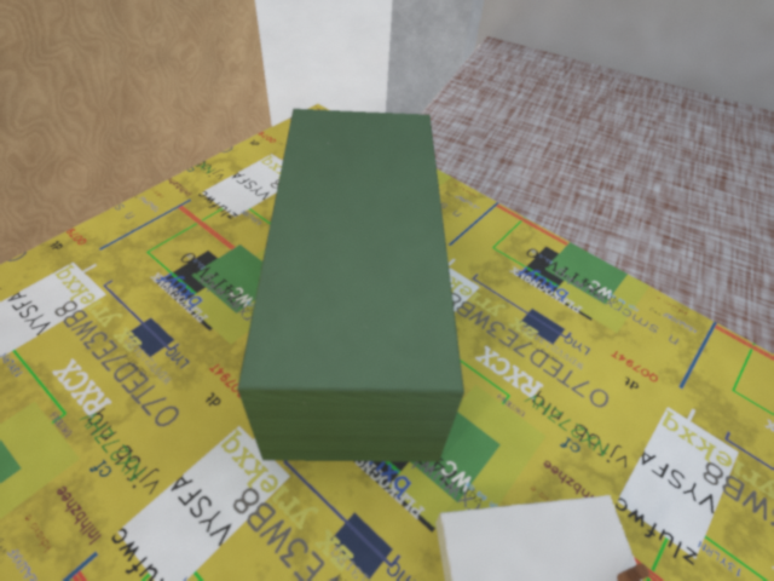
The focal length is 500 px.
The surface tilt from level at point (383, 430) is 90 degrees.
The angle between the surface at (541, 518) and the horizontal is 0 degrees.
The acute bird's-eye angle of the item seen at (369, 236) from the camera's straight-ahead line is 5 degrees.
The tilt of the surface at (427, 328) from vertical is 90 degrees.
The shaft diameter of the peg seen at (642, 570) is 0.005 m.
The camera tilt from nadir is 40 degrees.
